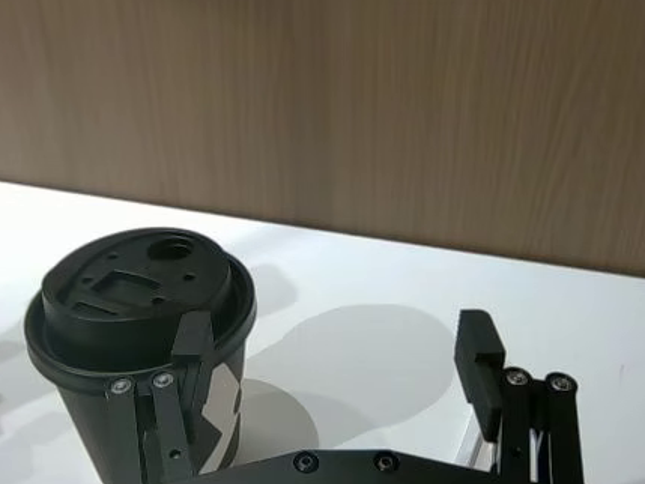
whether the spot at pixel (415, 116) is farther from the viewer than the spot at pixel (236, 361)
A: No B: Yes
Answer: B
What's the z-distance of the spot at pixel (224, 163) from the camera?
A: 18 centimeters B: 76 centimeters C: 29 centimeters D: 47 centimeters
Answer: D
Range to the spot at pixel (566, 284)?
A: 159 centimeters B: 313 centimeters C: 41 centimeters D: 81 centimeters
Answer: C
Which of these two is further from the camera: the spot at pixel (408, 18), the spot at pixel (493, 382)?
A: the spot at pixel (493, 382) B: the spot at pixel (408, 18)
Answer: B
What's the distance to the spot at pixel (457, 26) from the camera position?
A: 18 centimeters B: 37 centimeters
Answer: B
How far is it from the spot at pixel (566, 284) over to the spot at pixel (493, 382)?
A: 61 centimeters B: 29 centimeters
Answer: B
